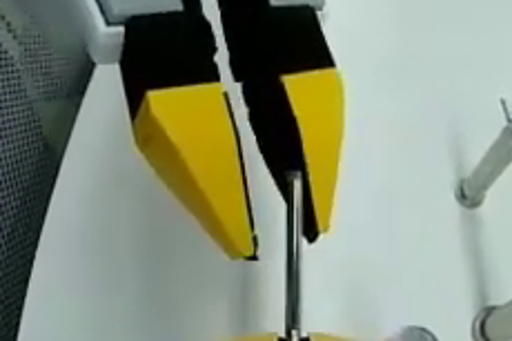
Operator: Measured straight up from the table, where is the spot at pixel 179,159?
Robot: 11.9 cm
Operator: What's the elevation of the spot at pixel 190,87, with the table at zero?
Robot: 12.7 cm
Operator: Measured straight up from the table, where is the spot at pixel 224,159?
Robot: 11.8 cm
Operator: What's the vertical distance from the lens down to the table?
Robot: 21.5 cm
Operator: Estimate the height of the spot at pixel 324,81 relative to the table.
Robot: 11.7 cm
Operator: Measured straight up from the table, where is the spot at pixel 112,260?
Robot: 0.0 cm
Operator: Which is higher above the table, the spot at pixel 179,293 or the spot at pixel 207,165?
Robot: The spot at pixel 207,165
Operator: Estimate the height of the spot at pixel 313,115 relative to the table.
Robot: 11.4 cm
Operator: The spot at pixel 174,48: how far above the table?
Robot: 13.2 cm
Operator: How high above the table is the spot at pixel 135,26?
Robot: 13.6 cm
